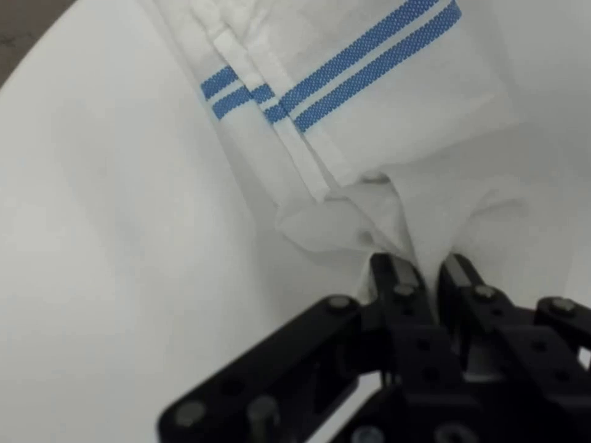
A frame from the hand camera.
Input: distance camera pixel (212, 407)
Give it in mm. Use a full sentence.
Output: Relative to the camera, pixel (212, 407) sits at a depth of 89 millimetres.
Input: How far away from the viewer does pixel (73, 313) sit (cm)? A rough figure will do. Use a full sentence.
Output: The depth of pixel (73, 313) is 35 centimetres.
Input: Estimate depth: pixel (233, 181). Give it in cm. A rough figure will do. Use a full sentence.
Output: From the lens, pixel (233, 181) is about 30 centimetres away.
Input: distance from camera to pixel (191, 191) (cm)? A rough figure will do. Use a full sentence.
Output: Relative to the camera, pixel (191, 191) sits at a depth of 31 centimetres.
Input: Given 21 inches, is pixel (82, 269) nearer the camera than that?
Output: Yes.
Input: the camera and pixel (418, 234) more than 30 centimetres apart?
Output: No.
